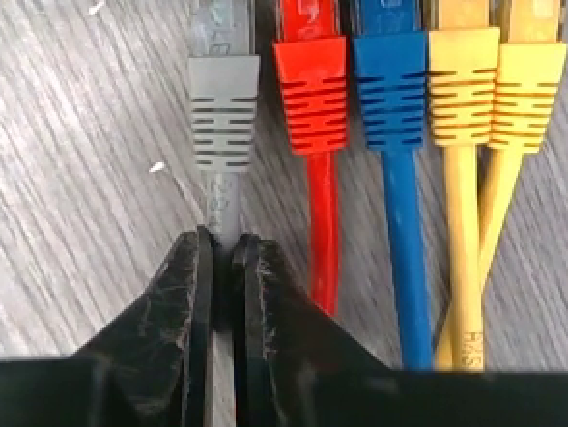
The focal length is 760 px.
<question>Depth ordering question: the point at [478, 0] in front of the point at [340, 188] relative to the camera?
(1) No
(2) Yes</question>
<answer>(2) Yes</answer>
<question>Along the viewing direction, how far away is the point at [383, 124]?
(1) 0.283 m
(2) 0.139 m
(3) 0.199 m
(4) 0.098 m</question>
<answer>(2) 0.139 m</answer>
<question>Range to the point at [223, 0]?
(1) 0.129 m
(2) 0.062 m</question>
<answer>(1) 0.129 m</answer>
<question>What is the distance between the camera and the point at [296, 186]?
(1) 1.494 m
(2) 0.338 m
(3) 0.160 m
(4) 0.710 m</question>
<answer>(3) 0.160 m</answer>
<question>Camera distance of the point at [485, 213]?
(1) 0.053 m
(2) 0.107 m
(3) 0.153 m
(4) 0.075 m</question>
<answer>(3) 0.153 m</answer>
<question>How far is the point at [321, 29] from me, looking through this camera?
(1) 0.077 m
(2) 0.134 m</question>
<answer>(2) 0.134 m</answer>
<question>How far is the point at [478, 0] from the point at [383, 124]?
(1) 0.027 m
(2) 0.016 m</question>
<answer>(1) 0.027 m</answer>
